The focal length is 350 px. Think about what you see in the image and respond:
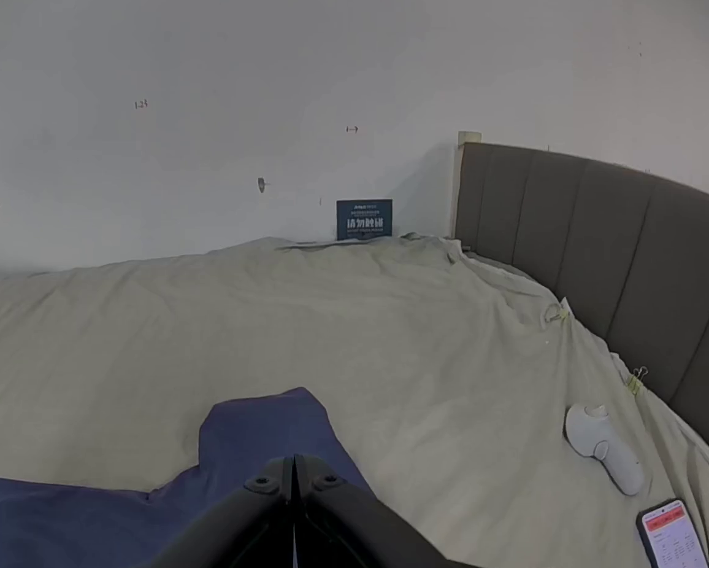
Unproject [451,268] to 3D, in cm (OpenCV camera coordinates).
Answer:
(21.5, -3.5, 75.7)

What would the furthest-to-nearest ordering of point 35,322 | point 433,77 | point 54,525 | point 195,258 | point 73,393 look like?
point 433,77, point 195,258, point 35,322, point 73,393, point 54,525

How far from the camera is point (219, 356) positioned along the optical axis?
46.8 centimetres

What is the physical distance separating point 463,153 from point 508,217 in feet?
1.003

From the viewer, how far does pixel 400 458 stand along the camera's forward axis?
32.8cm

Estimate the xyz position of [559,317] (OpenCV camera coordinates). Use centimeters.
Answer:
(36.5, 5.2, 55.6)

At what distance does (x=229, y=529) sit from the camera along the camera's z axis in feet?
0.192

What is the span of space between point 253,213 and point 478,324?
0.722 m

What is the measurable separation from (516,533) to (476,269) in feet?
1.869

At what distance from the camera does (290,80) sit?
873 millimetres

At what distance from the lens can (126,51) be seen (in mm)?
712

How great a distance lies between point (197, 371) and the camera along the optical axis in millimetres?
434

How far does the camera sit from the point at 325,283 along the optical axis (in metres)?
0.706

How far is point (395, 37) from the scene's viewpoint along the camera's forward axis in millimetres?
880

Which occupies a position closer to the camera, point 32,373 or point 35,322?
point 32,373

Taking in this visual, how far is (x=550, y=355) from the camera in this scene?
1.554 feet

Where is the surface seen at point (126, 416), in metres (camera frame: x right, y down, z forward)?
(-0.276, 0.161, 0.342)

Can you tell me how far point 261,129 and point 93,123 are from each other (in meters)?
0.520

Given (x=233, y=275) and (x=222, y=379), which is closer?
(x=222, y=379)

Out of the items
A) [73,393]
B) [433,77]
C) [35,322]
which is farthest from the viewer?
[433,77]

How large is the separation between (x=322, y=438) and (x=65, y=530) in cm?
28.5

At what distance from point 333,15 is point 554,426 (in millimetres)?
1081

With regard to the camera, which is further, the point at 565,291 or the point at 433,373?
the point at 565,291
